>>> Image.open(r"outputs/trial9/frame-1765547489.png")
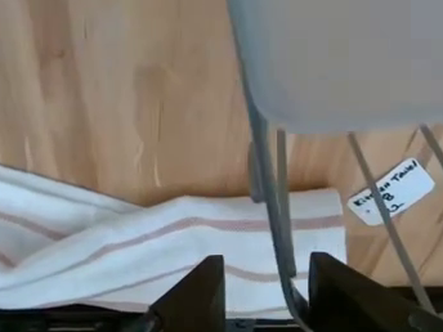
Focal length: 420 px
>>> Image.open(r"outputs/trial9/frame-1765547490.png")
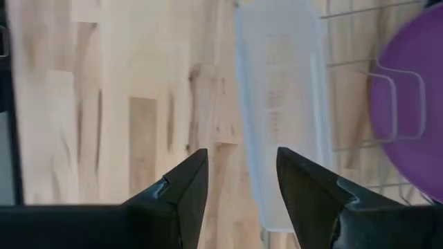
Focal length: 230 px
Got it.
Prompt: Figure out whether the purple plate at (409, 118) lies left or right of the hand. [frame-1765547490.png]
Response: right

